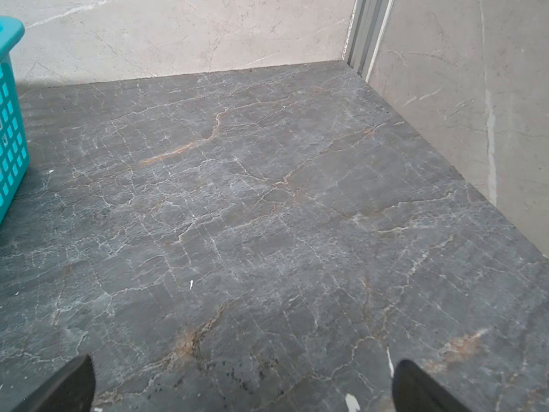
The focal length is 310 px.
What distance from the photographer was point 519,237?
259mm

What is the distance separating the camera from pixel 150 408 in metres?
0.157

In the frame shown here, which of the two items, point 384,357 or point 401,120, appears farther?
point 401,120

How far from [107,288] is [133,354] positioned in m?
0.048

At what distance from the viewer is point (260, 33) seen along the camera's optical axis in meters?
0.417

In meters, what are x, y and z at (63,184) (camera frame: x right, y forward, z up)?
(-0.186, 0.251, 0.018)

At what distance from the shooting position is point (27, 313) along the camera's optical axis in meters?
0.180

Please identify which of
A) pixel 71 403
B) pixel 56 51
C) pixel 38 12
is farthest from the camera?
pixel 56 51

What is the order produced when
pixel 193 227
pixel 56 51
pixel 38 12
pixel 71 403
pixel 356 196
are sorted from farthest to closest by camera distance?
pixel 56 51
pixel 38 12
pixel 356 196
pixel 193 227
pixel 71 403

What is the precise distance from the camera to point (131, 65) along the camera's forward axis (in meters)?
0.388

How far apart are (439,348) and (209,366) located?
0.450 feet

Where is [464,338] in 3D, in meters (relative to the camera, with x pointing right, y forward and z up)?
(0.115, 0.202, -0.075)

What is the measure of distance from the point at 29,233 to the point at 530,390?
33.8 cm

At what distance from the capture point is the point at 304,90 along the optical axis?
389 millimetres

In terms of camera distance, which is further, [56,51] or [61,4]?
[56,51]

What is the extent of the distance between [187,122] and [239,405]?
0.257 meters

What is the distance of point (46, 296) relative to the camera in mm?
188

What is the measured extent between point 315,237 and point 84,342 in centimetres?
16.7

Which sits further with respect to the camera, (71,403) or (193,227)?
(193,227)

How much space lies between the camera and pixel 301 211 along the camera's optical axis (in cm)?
25.6

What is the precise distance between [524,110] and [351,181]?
170 mm

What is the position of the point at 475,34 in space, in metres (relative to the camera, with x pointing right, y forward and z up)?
(0.202, 0.328, 0.164)

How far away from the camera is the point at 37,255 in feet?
0.676
